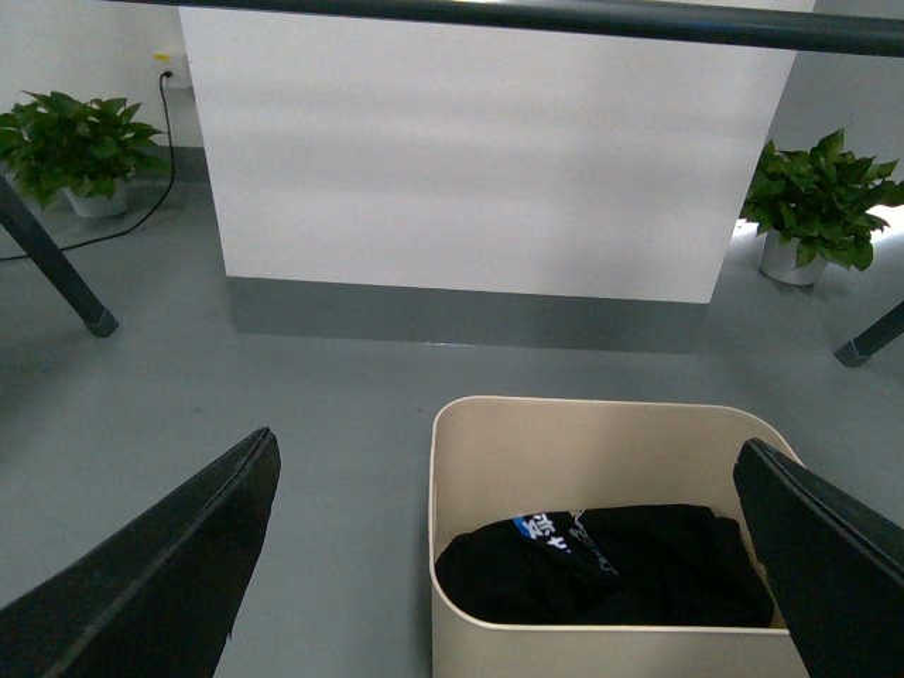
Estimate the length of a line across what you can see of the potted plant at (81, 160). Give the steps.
Physical size ≈ 27.9 cm
Opposite edges: (77, 212), (87, 101)
Apparent size = √((87 - 77)² + (212 - 101)²) = 111 px
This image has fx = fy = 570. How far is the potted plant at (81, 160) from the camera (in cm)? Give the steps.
Depth = focal length · physical size / apparent size = 570 · 27.9 / 111 = 143.3 cm
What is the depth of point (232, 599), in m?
0.085
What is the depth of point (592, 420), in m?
0.616
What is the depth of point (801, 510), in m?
0.084
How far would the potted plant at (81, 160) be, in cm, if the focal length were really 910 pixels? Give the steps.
Depth = focal length · physical size / apparent size = 910 · 27.9 / 111 = 228.7 cm
